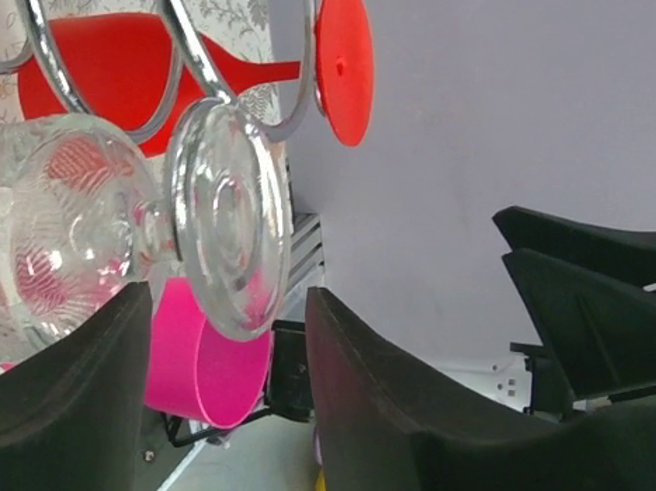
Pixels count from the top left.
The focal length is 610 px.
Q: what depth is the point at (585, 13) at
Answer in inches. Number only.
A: 26.9
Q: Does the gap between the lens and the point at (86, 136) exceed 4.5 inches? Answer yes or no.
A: Yes
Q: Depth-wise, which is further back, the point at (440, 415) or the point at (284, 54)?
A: point at (284, 54)
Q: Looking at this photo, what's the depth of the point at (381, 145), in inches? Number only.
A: 32.0
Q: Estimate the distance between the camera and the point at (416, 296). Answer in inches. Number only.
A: 34.5
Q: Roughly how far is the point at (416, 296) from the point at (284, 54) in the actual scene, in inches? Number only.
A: 14.9
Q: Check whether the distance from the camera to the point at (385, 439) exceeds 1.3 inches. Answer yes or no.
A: Yes
